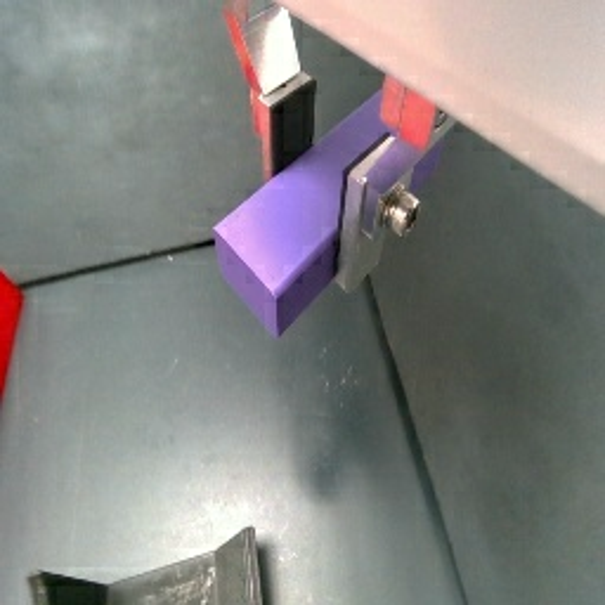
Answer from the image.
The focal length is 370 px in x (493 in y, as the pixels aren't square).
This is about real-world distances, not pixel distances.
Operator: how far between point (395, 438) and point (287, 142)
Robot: 7.6 inches
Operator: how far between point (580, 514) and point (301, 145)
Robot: 7.8 inches
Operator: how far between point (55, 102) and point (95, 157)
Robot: 1.8 inches
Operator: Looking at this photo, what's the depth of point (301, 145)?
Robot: 6.1 inches
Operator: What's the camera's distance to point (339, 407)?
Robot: 11.2 inches
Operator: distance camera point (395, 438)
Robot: 10.8 inches
